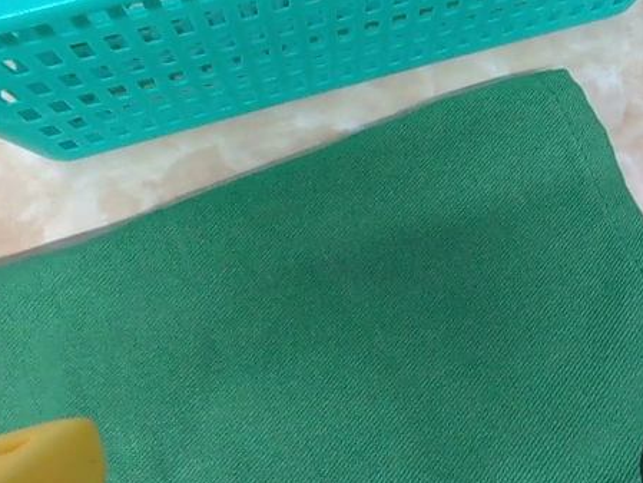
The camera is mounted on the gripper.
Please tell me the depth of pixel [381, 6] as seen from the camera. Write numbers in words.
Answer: Twenty centimetres
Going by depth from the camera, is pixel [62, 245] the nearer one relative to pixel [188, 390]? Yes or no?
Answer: No
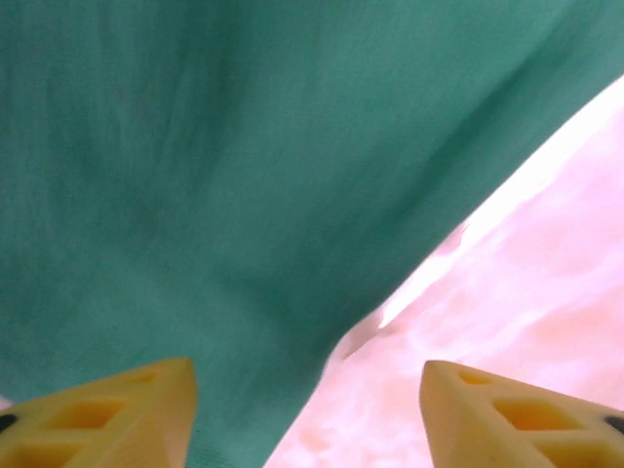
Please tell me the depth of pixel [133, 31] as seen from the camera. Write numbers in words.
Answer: Eleven centimetres
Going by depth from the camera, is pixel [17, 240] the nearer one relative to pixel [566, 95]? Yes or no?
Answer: No
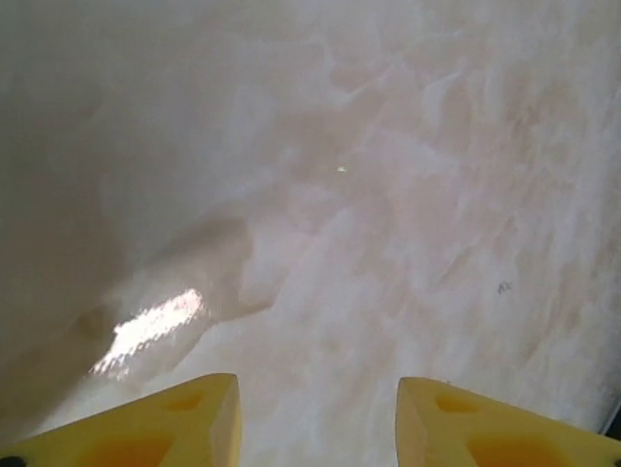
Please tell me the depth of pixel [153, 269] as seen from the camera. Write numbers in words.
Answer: Ten centimetres
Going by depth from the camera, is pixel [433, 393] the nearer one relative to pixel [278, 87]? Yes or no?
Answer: Yes
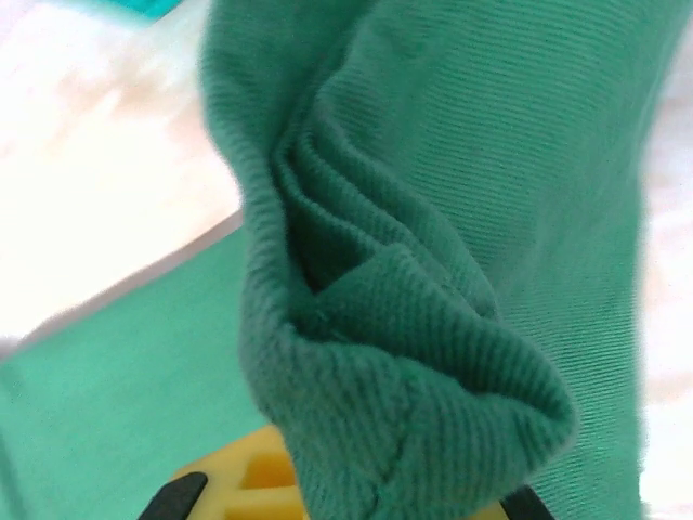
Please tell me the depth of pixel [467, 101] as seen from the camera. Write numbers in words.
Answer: Sixteen centimetres
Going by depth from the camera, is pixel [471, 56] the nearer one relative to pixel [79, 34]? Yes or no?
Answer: Yes
